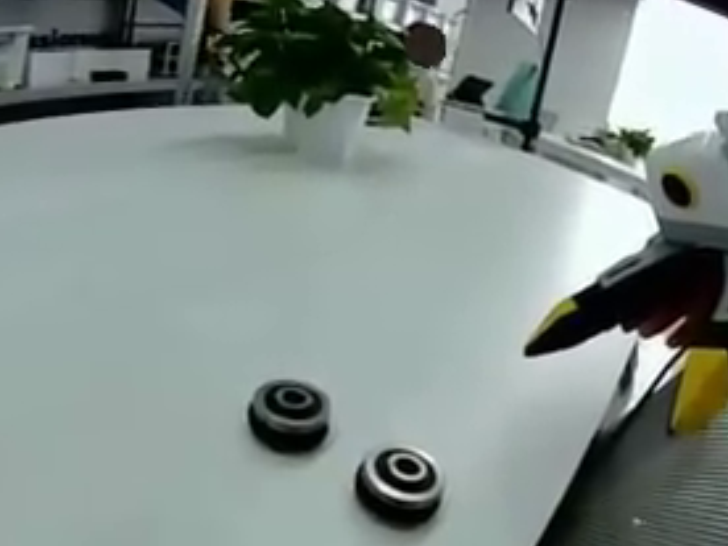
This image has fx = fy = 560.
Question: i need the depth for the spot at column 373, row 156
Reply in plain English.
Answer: That's 1.112 m.

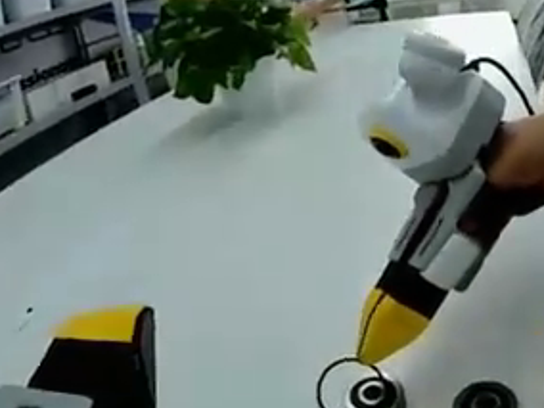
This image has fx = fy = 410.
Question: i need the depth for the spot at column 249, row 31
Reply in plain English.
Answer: That's 0.768 m.

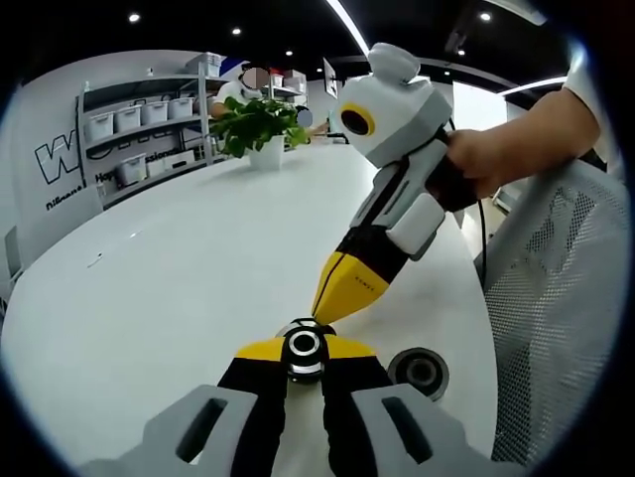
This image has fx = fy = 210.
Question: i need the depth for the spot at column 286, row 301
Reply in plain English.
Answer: That's 0.181 m.

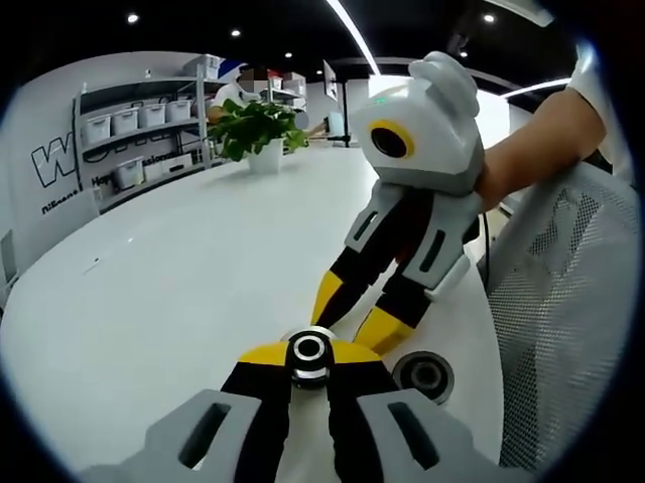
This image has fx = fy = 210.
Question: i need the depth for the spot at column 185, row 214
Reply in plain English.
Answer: That's 0.403 m.

